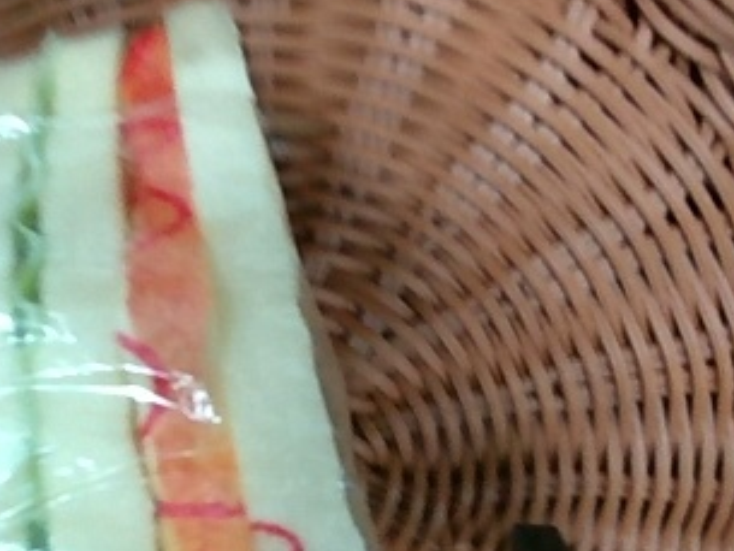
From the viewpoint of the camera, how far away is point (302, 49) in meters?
0.17

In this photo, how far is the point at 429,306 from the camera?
18.3cm

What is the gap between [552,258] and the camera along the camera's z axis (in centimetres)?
18.0

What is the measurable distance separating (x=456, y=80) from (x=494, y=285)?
4.0 centimetres

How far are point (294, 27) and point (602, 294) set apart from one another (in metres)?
0.08

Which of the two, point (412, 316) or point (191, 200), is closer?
point (191, 200)

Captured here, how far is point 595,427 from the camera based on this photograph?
0.19 metres

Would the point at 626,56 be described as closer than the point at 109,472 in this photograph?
No

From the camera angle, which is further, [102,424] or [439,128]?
[439,128]

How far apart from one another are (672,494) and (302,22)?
0.12m

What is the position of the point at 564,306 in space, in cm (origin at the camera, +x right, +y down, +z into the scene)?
(3.8, 0.6, 18.4)

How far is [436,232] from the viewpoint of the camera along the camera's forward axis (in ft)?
0.58

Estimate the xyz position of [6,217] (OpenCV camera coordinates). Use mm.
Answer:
(-51, -8, 129)

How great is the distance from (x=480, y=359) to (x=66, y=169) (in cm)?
9.1

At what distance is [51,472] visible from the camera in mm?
115

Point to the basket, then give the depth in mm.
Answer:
(694,138), 175 mm

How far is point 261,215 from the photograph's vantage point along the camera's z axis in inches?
5.11

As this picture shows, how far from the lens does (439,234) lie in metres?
0.18
